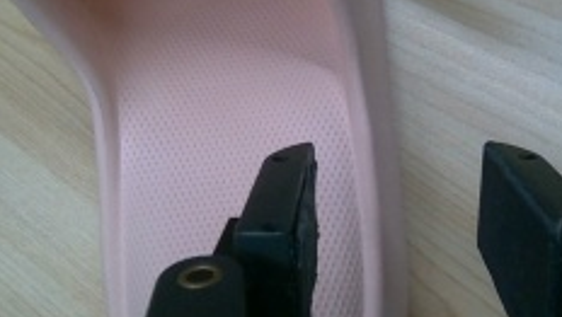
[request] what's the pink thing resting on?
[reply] a light wood-grain surface
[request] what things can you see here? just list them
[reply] a pink slipper, black gripper fingers, a wood-grain surface
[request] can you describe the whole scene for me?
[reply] a light pink object that looks like a slipper, with a dotted texture inside and raised sides, is resting on a pale wood-grain surface. two black gripper fingers reach in from the bottom and right, with one in front of the pink object and the other off to its right. the picture is a bit blurry.
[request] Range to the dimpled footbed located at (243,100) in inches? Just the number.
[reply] 6.3
